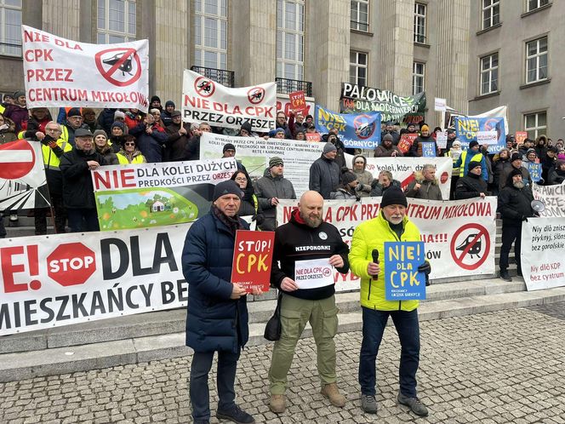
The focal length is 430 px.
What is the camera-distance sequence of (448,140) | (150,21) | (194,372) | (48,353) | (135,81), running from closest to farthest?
(194,372) → (48,353) → (135,81) → (448,140) → (150,21)

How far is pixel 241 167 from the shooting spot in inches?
277

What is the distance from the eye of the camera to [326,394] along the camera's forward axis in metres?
4.05

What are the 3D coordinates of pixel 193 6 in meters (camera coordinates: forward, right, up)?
(18.70, -3.87, 8.94)

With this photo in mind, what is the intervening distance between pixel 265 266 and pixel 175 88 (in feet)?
48.8

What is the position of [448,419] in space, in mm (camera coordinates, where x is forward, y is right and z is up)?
(3729, 1443, -1797)

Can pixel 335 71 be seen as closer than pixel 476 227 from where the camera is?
No

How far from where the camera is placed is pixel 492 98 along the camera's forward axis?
2878cm

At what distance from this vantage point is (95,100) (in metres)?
6.65

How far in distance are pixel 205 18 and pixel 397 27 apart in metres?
10.0

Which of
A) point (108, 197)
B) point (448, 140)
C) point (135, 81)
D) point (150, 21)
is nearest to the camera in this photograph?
point (108, 197)

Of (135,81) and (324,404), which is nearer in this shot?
(324,404)

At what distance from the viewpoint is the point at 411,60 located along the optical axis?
74.2 ft

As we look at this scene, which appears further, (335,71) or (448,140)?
(335,71)

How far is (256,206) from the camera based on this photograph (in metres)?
6.54

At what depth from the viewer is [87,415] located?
12.0 feet

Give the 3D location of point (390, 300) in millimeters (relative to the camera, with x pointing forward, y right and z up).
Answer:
(3785, 955, -776)

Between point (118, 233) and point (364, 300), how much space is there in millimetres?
3245

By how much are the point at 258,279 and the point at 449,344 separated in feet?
10.7

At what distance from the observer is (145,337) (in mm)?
5172

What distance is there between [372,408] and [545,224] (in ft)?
21.1

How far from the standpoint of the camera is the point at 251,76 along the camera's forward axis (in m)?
18.5

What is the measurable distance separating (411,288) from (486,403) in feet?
4.48
